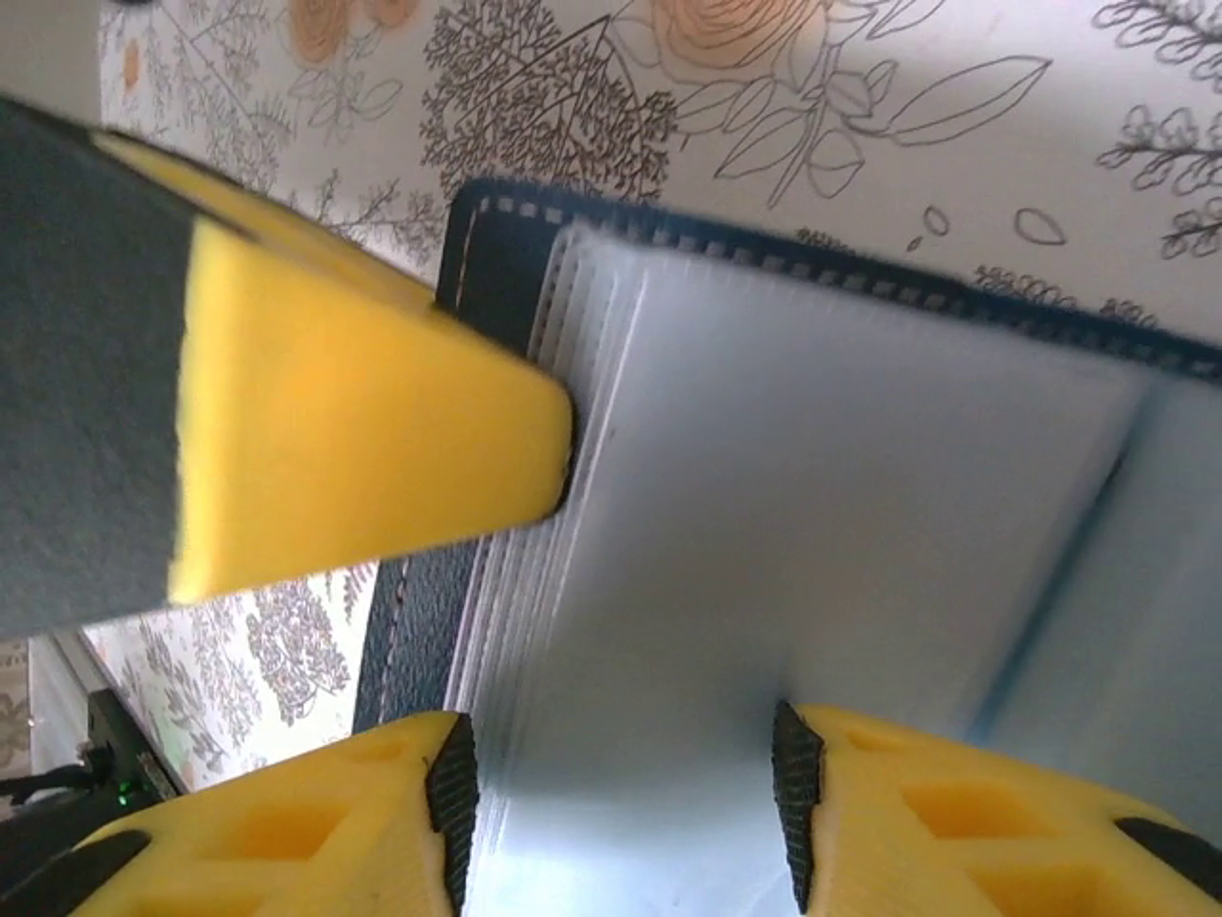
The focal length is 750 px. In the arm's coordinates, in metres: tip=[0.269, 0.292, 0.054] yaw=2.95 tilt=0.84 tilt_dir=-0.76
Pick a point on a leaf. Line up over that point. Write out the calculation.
Leaf: pixel (961, 104)
Where the gripper would land: (657, 727)
Error right in the image ≈ 0.028 m
Error up in the image ≈ 0.083 m
Image right, in the arm's axes = (cos(yaw), sin(yaw)) = (cos(2.95), sin(2.95)) = (-0.982, 0.190)
Image up, in the arm's axes = (-sin(yaw), cos(yaw)) = (-0.190, -0.982)
Move = error right × image right + error up × image up = 0.028 × (-0.982, 0.190) + 0.083 × (-0.190, -0.982) = (-0.043, -0.076) m
New position = tip + move = (0.269, 0.292) + (-0.043, -0.076) = (0.226, 0.216) m
Distance to move = √((-0.043)² + (-0.076)²) = 0.087 m
Already lined up (within 0.02 m)? 0.087 ≥ 0.02, so no
